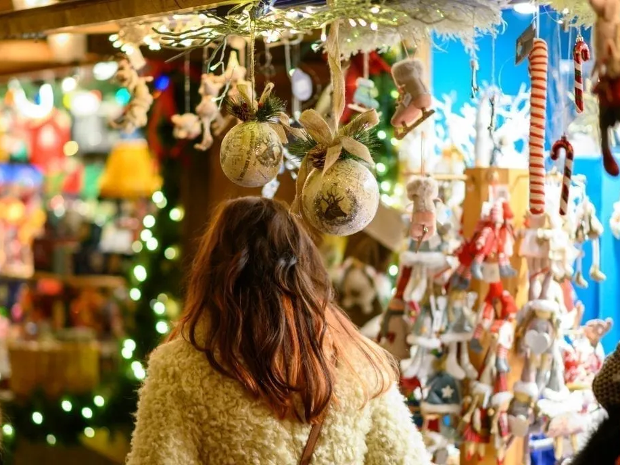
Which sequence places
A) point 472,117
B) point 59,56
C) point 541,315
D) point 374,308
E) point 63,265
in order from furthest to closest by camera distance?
point 63,265
point 59,56
point 374,308
point 472,117
point 541,315

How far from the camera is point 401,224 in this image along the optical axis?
319cm

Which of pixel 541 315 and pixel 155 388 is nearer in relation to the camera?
pixel 155 388

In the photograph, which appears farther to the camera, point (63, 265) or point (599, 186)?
point (63, 265)

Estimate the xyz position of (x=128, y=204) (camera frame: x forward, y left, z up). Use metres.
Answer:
(5.82, 1.20, 0.19)

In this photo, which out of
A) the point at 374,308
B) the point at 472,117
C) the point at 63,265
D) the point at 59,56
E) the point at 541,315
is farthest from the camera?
the point at 63,265

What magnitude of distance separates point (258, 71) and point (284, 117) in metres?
1.12

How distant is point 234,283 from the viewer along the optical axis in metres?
1.73

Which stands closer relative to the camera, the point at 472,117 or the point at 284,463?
the point at 284,463

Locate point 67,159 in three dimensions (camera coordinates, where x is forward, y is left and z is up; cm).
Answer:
(624, 172, 52)

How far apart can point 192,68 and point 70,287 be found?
218 centimetres

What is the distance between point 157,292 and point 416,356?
1.90 meters

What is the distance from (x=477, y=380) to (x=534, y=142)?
85 centimetres

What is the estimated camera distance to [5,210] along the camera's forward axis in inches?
257

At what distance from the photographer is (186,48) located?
2.27m

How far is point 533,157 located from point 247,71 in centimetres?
144

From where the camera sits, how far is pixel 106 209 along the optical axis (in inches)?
233

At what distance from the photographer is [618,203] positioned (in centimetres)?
270

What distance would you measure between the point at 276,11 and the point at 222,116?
1.41 meters

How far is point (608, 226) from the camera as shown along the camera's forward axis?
2.82 m

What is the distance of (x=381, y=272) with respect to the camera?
3.55m

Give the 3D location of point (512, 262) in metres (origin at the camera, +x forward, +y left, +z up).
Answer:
(2.60, -0.60, -0.09)

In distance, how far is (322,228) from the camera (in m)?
1.62
